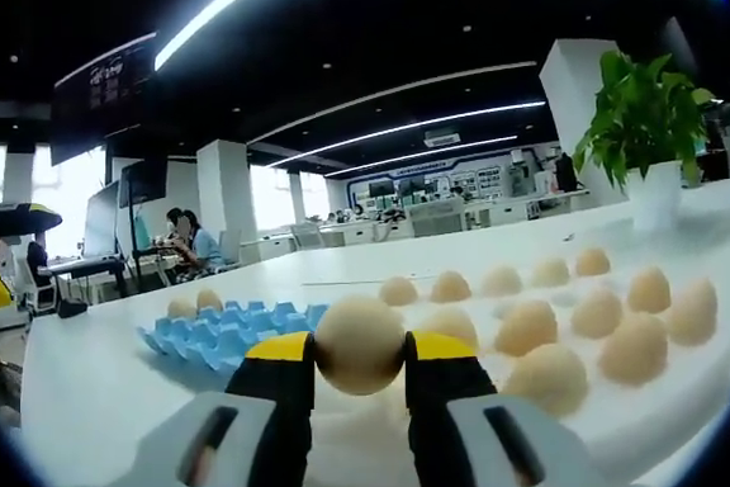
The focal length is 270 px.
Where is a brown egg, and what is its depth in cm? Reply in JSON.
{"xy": [397, 291], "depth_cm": 25.4}
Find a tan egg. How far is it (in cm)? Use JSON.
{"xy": [360, 332], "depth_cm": 9.6}
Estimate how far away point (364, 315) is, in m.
0.101
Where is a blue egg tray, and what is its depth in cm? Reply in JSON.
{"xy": [227, 341], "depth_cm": 19.5}
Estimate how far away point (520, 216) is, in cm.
226.1
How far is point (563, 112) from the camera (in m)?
2.589
